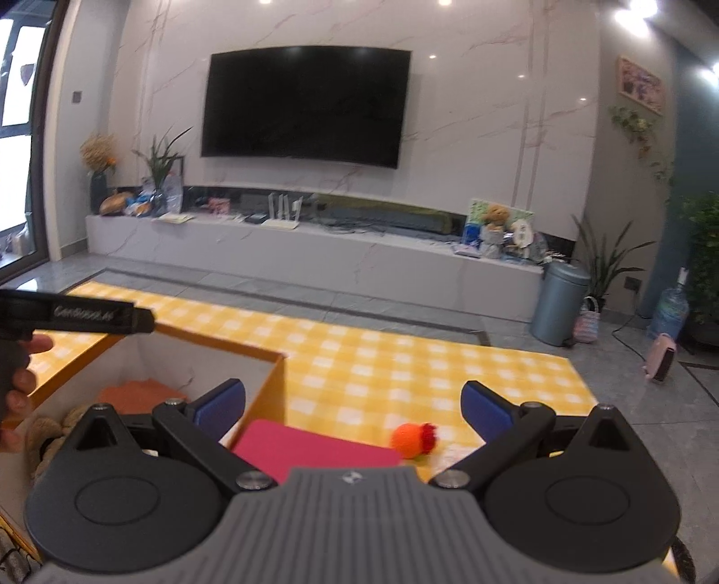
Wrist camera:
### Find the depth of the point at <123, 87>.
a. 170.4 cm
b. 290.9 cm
a. 170.4 cm

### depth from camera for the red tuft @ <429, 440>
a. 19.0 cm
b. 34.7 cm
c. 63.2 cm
b. 34.7 cm

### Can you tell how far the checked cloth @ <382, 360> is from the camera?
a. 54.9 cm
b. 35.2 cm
a. 54.9 cm

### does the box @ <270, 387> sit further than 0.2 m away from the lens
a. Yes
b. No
a. Yes

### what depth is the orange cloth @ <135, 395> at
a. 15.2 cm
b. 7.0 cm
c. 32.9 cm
c. 32.9 cm

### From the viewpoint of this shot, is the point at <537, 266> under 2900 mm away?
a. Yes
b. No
a. Yes

